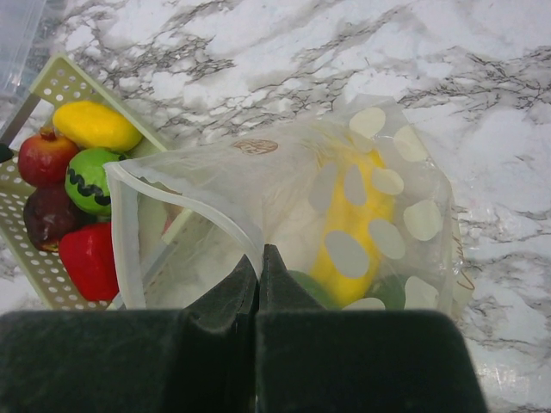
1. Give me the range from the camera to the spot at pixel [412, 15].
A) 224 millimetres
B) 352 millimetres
B) 352 millimetres
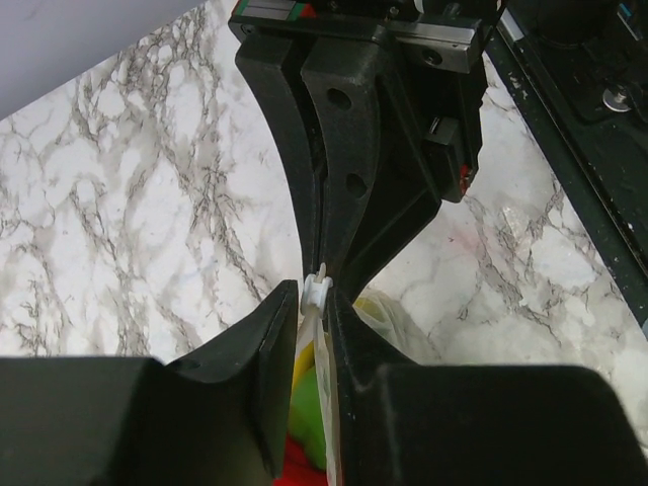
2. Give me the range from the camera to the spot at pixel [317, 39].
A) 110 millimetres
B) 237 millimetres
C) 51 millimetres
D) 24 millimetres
A) 110 millimetres
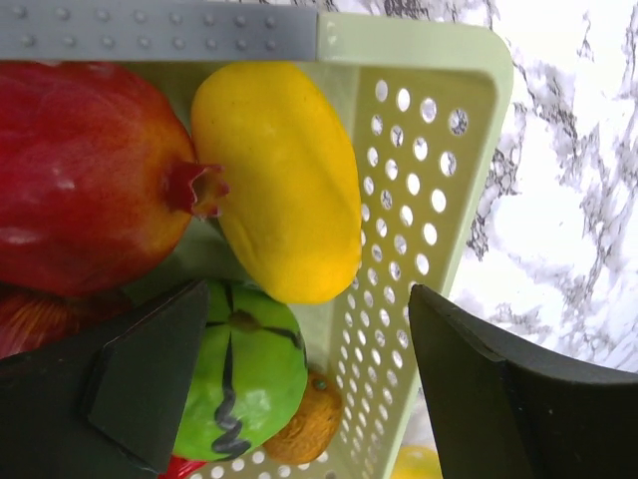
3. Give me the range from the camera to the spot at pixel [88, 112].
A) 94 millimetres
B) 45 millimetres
A) 94 millimetres
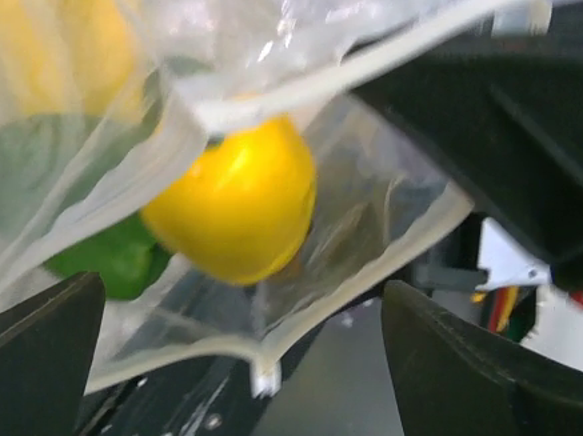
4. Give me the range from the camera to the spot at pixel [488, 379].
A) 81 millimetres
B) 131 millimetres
A) 81 millimetres
